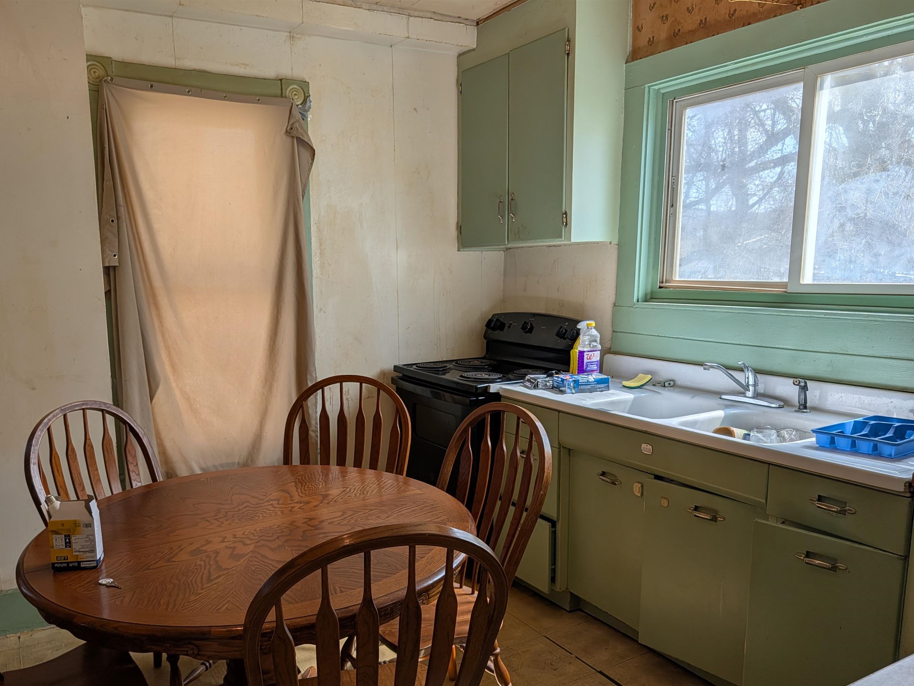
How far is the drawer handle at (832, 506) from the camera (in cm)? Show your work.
Endpoints: (808, 499), (856, 512)
Real span ≈ 13.6 cm
Span in the image = √((856 − 808)² + (512 − 499)²) = 50 px
Focal length ≈ 720 px
Distance from the camera = focal length × real span ÷ span in the image = 720 × 13.6 ÷ 50 = 195.8 cm
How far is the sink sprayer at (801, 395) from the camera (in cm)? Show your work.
Endpoints: (799, 379), (803, 413)
Real span ≈ 12.5 cm
Span in the image = √((803 − 799)² + (413 − 379)²) = 34 px
Distance from the camera = focal length × real span ÷ span in the image = 720 × 12.5 ÷ 34 = 264.7 cm
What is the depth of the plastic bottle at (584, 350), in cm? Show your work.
Endpoints: (587, 320), (584, 373)
Real span ≈ 24.6 cm
Span in the image = √((587 − 584)² + (373 − 320)²) = 53 px
Distance from the camera = focal length × real span ÷ span in the image = 720 × 24.6 ÷ 53 = 334.2 cm
